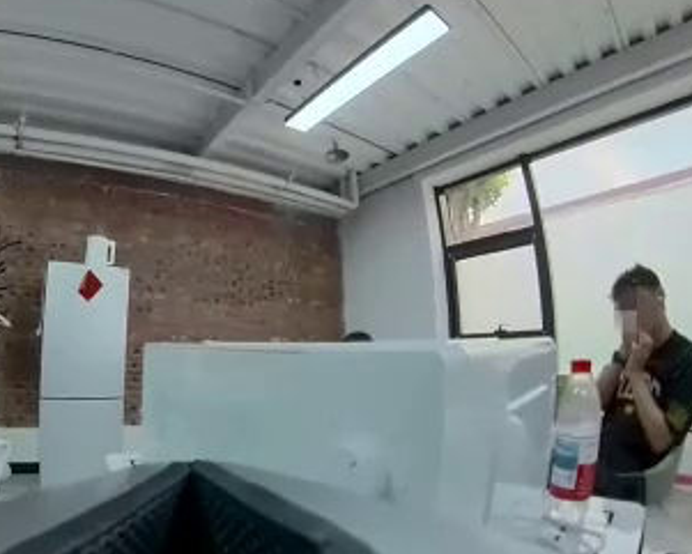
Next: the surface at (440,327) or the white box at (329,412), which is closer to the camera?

the white box at (329,412)

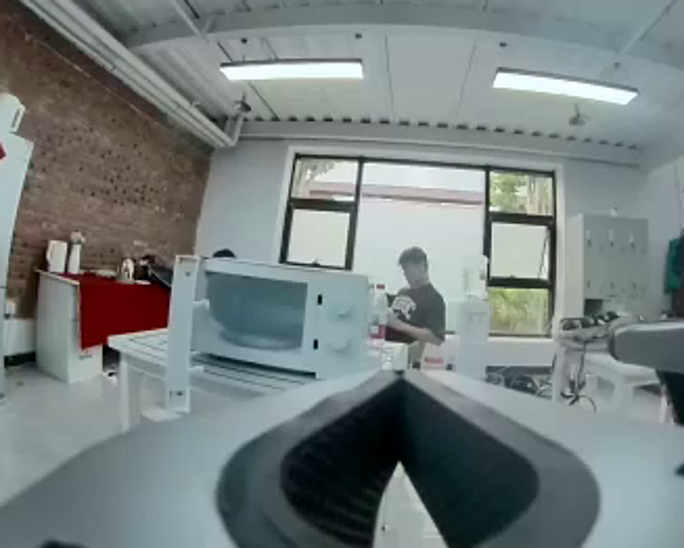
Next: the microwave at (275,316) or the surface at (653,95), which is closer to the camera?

the microwave at (275,316)

